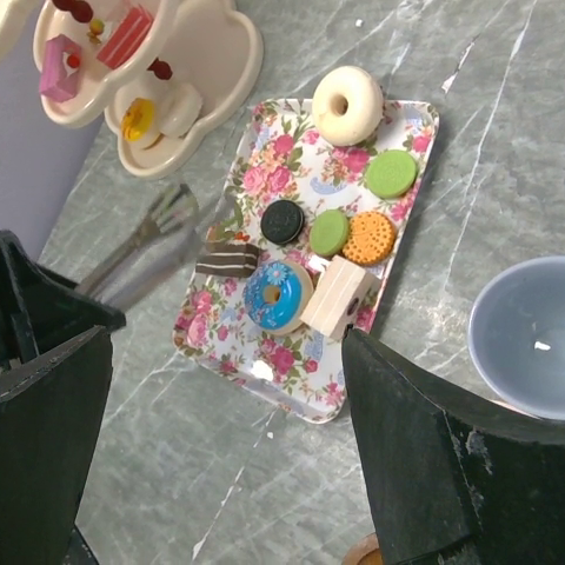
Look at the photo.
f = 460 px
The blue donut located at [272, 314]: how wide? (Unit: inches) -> 2.4 inches
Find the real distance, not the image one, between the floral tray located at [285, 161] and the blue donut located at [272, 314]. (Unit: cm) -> 17.5 centimetres
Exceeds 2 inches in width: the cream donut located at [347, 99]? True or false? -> True
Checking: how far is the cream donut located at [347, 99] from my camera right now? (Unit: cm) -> 41.6 centimetres
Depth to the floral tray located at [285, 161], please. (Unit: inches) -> 19.4 inches
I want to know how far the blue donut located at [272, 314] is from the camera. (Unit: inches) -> 16.5 inches
